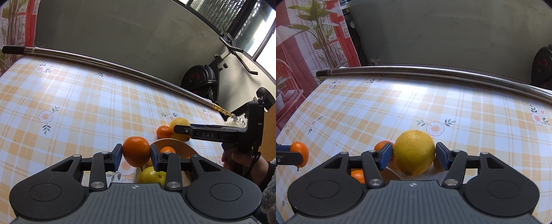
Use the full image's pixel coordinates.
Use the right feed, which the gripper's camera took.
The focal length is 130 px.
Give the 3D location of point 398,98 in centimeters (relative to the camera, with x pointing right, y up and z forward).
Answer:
(-3.3, 3.5, 28.5)

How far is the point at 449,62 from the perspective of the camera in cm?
123.7

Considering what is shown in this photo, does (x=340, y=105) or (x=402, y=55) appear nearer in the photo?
(x=340, y=105)

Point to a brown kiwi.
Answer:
(437, 164)

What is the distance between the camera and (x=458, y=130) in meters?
0.206

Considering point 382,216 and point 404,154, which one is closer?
point 382,216

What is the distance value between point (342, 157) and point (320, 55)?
0.876 metres

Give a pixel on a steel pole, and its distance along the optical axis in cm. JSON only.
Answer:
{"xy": [431, 71], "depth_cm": 30.6}

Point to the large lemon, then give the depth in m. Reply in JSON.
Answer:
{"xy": [414, 151], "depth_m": 0.127}

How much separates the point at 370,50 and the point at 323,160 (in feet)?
5.170

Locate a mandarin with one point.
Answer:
[380,145]

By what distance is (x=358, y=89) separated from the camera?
0.341m

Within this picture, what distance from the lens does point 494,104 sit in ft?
0.753

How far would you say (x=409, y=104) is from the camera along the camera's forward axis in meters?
0.266

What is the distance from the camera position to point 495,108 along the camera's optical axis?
0.730 ft

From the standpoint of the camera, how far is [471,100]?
0.248 m

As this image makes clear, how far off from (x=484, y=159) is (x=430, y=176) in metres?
0.106

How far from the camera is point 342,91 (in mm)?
351

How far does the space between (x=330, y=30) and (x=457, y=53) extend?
3.707 feet

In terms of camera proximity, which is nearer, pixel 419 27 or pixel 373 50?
pixel 419 27

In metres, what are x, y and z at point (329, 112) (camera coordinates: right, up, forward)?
(-0.224, 0.002, 0.292)
